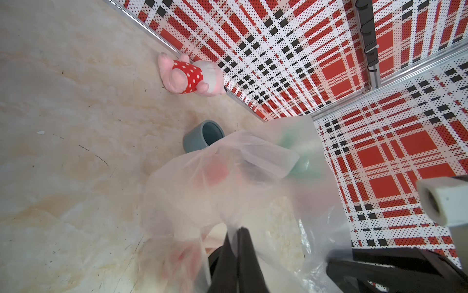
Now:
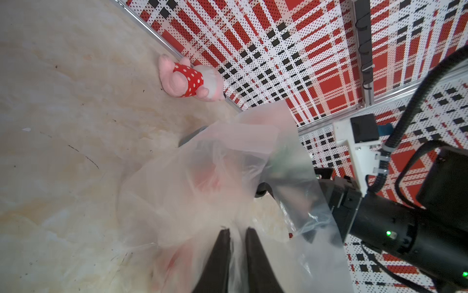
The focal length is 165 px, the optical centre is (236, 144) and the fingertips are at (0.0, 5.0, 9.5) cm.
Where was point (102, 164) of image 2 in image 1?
[111, 161]
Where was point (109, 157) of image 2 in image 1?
[117, 154]
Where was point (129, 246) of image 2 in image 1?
[141, 237]
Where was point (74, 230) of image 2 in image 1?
[90, 222]
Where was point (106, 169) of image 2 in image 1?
[115, 165]
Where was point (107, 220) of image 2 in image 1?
[119, 213]
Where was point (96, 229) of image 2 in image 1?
[110, 221]
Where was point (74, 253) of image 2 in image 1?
[91, 243]
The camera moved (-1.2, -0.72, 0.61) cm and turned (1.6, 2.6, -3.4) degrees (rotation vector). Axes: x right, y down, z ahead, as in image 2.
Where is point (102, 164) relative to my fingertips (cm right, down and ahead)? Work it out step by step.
In image 1: (111, 161)
Lens distortion: small
With the camera's turn undone = (111, 161) rotated by (-1.6, -2.6, 3.4) degrees = (97, 158)
Parallax in y = 158 - 164 = -6 px, too small to triangulate
Depth ≈ 25.5 cm
Right of the camera ≈ -20.8 cm
Down from the camera ≈ 2.8 cm
From the fingertips = (right, down, depth) - fingertips = (-20.8, 2.8, 25.5) - (0.0, 5.0, 9.5) = (-20.8, -2.2, 16.0) cm
Is that point where the fingertips would close? no
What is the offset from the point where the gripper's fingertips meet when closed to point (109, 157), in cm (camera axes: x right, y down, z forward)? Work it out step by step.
In image 1: (117, 154)
Lens distortion: small
With the camera's turn undone = (117, 154) rotated by (-1.6, -2.6, 3.4) degrees = (104, 151)
Parallax in y = 151 - 157 = -6 px, too small to triangulate
Depth ≈ 26.4 cm
Right of the camera ≈ -20.5 cm
Down from the camera ≈ 1.8 cm
From the fingertips = (right, down, depth) - fingertips = (-20.5, 1.8, 26.4) - (0.0, 5.0, 9.5) = (-20.5, -3.2, 16.9) cm
Is that point where the fingertips would close? no
